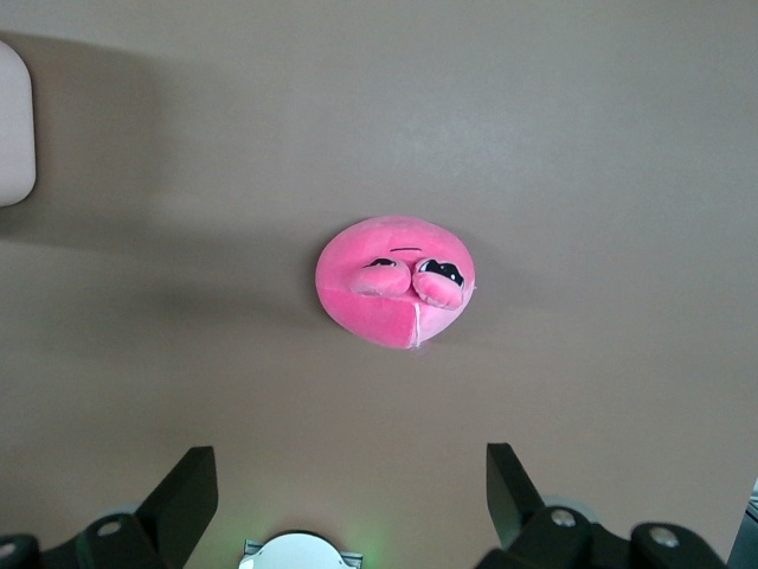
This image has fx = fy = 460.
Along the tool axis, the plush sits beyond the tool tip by 27.3 centimetres.
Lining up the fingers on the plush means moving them 2.5 centimetres right and 3.8 centimetres up.
